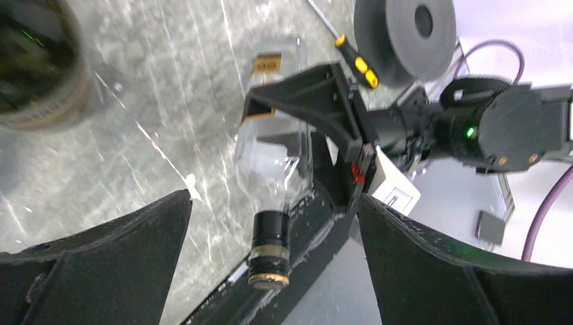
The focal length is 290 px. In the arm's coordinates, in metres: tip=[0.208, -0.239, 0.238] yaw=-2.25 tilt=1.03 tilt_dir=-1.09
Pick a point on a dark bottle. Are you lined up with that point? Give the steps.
Dark bottle: pixel (42, 67)
Going straight down, the gripper lands at: (173, 180)
Offset right in the image: about -0.098 m
Offset up in the image: about 0.059 m
Image right, in the arm's axes = (cos(yaw), sin(yaw)) = (cos(-2.25), sin(-2.25)) = (-0.628, -0.778)
Image up, in the arm's axes = (-sin(yaw), cos(yaw)) = (0.778, -0.628)
Move = offset right * image right + offset up * image up = -0.098 * (-0.628, -0.778) + 0.059 * (0.778, -0.628) = (0.107, 0.039) m
Goal = tip + move = (0.208, -0.239) + (0.107, 0.039) = (0.315, -0.200) m
Distance to move = sqrt(0.107^2 + 0.039^2) = 0.114 m
Lined up (within 0.02 m)? 0.114 >= 0.02, so no
